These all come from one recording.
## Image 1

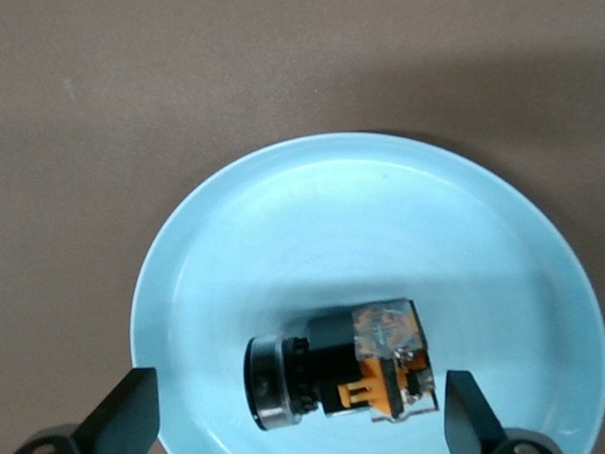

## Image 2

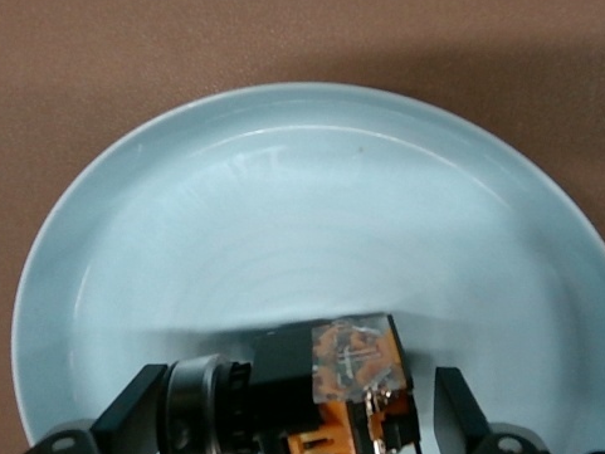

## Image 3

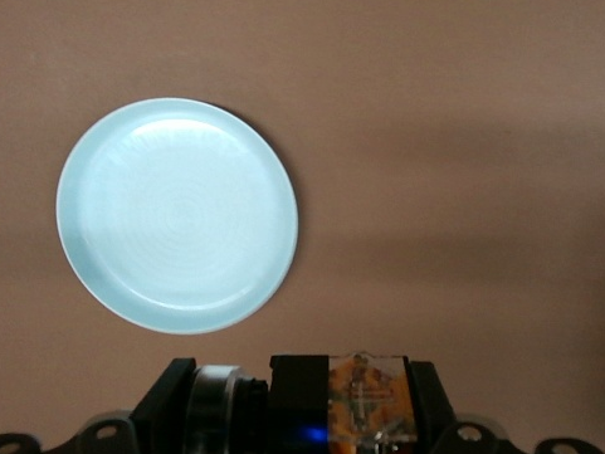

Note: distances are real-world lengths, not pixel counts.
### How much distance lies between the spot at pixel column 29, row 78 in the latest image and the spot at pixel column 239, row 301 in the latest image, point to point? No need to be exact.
Roughly 236 mm in a straight line.

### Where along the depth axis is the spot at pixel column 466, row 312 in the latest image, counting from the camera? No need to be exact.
Around 404 mm.

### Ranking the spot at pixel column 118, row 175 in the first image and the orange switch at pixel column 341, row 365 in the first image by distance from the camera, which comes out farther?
The more distant is the spot at pixel column 118, row 175 in the first image.

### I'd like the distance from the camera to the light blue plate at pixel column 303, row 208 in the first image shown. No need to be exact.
193 mm from the camera.

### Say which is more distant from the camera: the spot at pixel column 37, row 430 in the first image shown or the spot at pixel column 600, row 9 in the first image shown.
The spot at pixel column 37, row 430 in the first image shown is farther.

